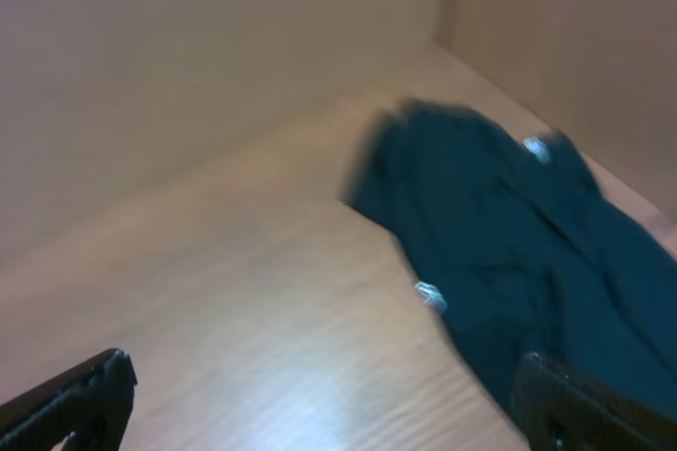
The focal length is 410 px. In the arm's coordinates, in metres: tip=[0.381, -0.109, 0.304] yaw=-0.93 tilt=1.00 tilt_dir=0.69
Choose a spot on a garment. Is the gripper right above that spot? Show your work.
Garment: pixel (558, 282)
Where the gripper would land: below the image
Offset right in the image ≈ 0.211 m
Offset up in the image ≈ 0.148 m
Image right, in the arm's axes = (cos(yaw), sin(yaw)) = (cos(-0.93), sin(-0.93)) = (0.598, -0.802)
Image up, in the arm's axes = (-sin(yaw), cos(yaw)) = (0.802, 0.598)
Move = offset right × image right + offset up × image up = 0.211 × (0.598, -0.802) + 0.148 × (0.802, 0.598) = (0.245, -0.081) m
Goal = tip + move = (0.381, -0.109) + (0.245, -0.081) = (0.626, -0.190) m
Distance to move = √(0.245² + (-0.081)²) = 0.258 m
Lined up (within 0.02 m)? 0.258 ≥ 0.02, so no
